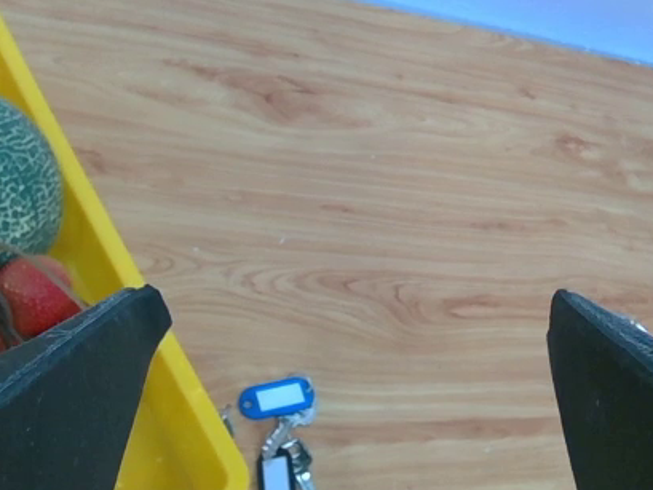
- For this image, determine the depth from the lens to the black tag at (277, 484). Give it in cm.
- The camera is 40.7 cm from the black tag at (277, 484).
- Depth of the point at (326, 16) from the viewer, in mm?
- Looks like 663 mm.
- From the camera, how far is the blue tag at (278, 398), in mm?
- About 438 mm.
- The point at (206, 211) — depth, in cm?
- 50.0 cm.
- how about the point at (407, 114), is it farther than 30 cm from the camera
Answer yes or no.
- Yes
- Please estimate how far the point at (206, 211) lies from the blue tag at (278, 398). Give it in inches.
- About 5.8 in apart.
